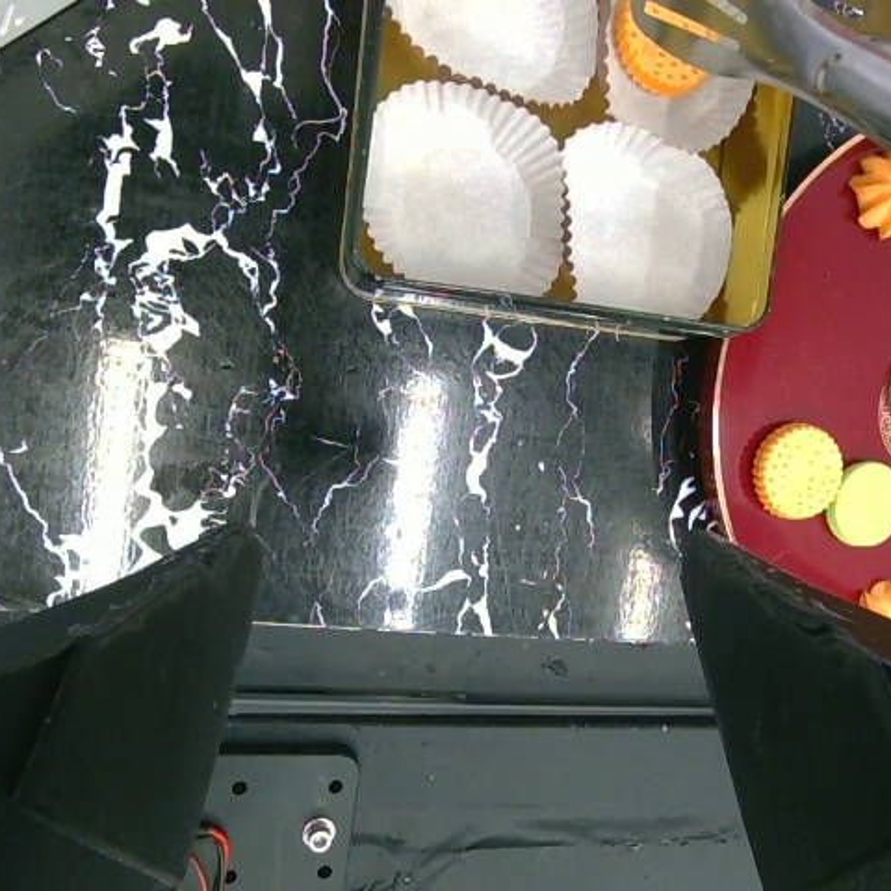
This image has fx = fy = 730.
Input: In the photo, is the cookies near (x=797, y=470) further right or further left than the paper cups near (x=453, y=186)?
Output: Right
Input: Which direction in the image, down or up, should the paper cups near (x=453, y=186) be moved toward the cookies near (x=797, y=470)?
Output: Down
